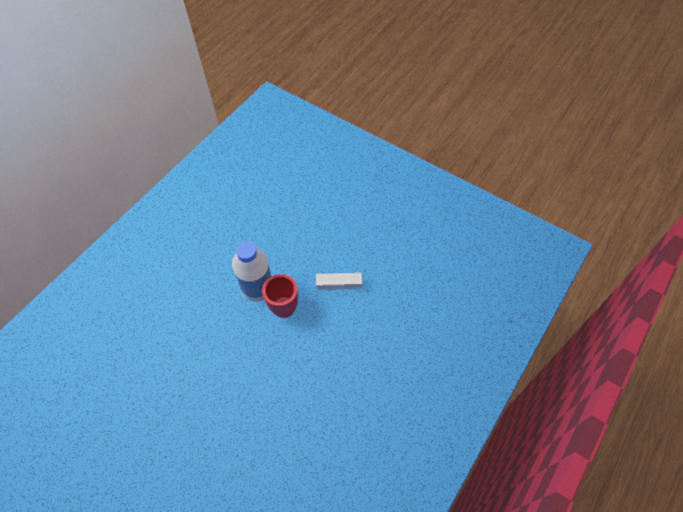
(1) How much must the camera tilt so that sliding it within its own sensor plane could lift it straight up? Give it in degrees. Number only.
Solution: 60
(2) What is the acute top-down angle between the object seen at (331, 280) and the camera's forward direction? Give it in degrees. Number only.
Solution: 90
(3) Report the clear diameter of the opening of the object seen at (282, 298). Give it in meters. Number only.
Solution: 0.045
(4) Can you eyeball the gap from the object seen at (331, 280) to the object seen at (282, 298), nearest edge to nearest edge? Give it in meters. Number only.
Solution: 0.037
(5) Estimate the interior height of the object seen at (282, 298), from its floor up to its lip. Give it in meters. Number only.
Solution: 0.061
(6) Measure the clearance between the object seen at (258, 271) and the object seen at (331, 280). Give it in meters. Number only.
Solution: 0.072
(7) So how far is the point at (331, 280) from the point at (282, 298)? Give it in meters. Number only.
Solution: 0.087
